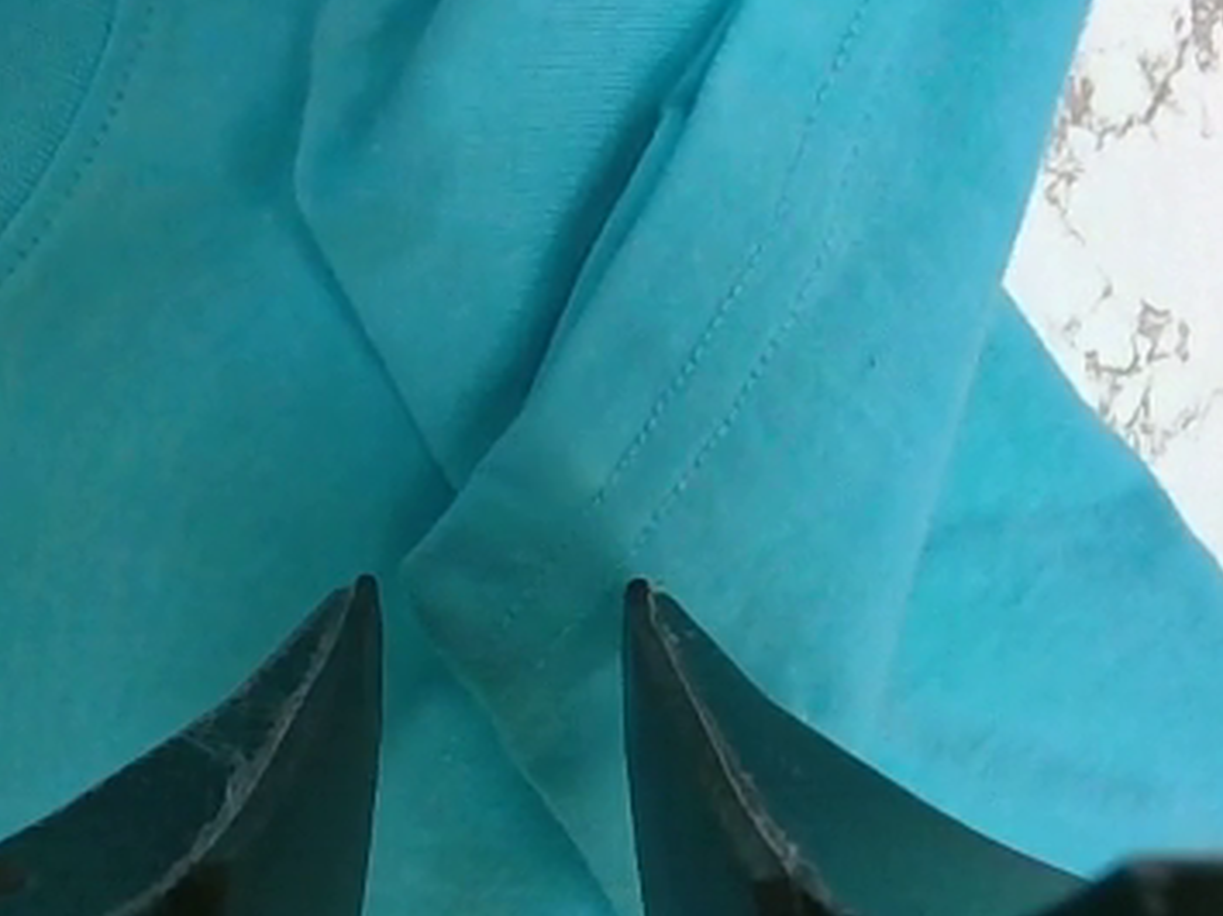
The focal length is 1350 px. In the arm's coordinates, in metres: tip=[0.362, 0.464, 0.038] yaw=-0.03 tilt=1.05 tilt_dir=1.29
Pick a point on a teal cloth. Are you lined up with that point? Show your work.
Teal cloth: pixel (118, 125)
Where the gripper would land if it went straight down: (488, 624)
Offset right in the picture ≈ -0.041 m
Offset up in the picture ≈ 0.055 m
Picture right, in the arm's axes = (cos(yaw), sin(yaw)) = (cos(-0.03), sin(-0.03)) = (1.000, -0.030)
Picture up, in the arm's axes = (-sin(yaw), cos(yaw)) = (0.030, 1.000)
Move = offset right · picture right + offset up · picture up = -0.041 · (1.000, -0.030) + 0.055 · (0.030, 1.000) = (-0.039, 0.056) m
Goal = tip + move = (0.362, 0.464) + (-0.039, 0.056) = (0.323, 0.520) m
Length of the move = √((-0.039)² + 0.056²) = 0.068 m
Lined up (within 0.02 m)? 0.068 ≥ 0.02, so no
